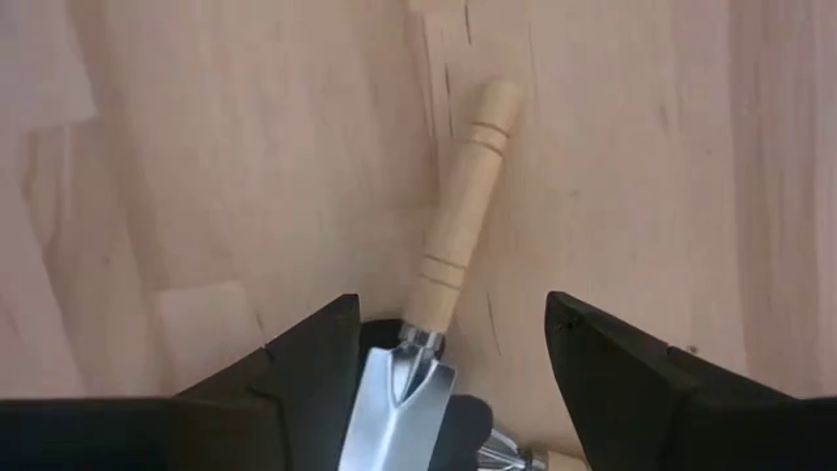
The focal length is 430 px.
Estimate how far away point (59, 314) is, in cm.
20.0
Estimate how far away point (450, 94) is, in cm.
16.5
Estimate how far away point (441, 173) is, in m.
0.17
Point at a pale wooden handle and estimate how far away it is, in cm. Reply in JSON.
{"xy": [466, 194], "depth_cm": 15.7}
